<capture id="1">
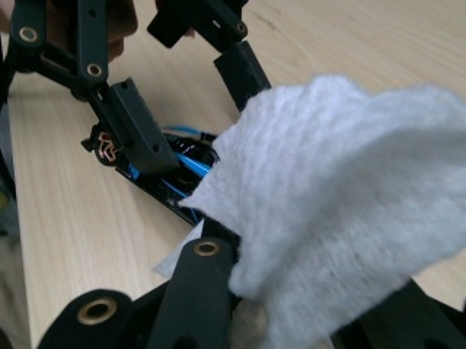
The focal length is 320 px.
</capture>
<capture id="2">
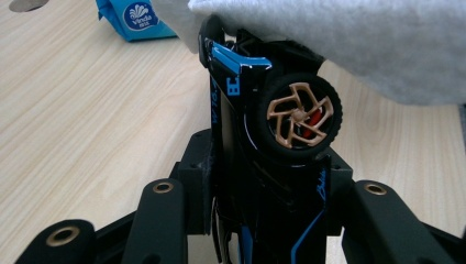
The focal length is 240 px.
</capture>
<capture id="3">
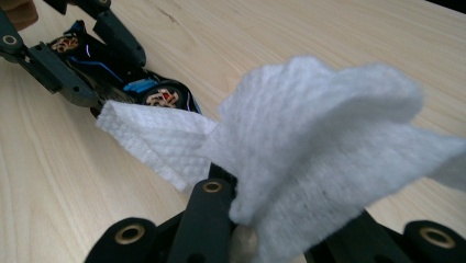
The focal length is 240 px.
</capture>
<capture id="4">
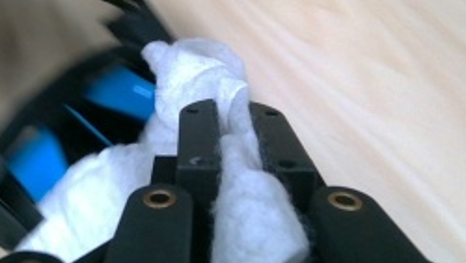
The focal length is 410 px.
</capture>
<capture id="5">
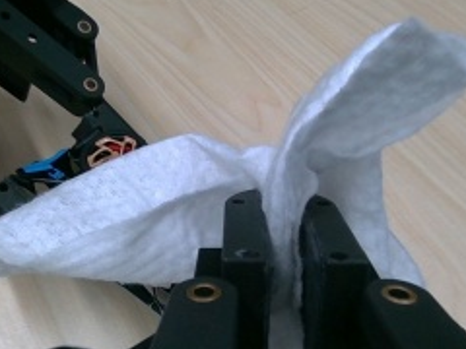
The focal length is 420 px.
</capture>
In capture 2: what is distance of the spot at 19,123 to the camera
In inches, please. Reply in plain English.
Roughly 8.3in from the viewpoint.
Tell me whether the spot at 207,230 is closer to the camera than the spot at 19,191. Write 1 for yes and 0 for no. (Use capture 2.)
1
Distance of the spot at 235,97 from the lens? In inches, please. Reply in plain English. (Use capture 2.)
The camera is 2.7in from the spot at 235,97.
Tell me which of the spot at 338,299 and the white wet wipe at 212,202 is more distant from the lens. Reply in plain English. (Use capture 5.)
It's the white wet wipe at 212,202.
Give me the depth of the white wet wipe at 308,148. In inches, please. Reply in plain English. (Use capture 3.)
About 2.4in.
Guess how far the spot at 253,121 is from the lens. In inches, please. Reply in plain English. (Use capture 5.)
Around 9.3in.
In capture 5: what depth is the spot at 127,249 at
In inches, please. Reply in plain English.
That's 3.5in.
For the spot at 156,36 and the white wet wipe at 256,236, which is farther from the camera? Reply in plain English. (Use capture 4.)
I'd go with the spot at 156,36.
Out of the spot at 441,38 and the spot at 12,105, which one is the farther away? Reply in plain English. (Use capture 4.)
The farther one is the spot at 441,38.
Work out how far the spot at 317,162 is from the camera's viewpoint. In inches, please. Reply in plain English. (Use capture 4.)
Its depth is about 6.1in.
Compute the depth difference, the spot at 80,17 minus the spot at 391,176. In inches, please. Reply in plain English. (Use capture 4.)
Around 1.2in, I think.
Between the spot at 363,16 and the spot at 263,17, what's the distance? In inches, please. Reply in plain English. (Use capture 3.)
I get 5.5in.
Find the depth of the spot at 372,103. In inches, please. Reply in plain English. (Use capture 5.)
The depth is 3.8in.
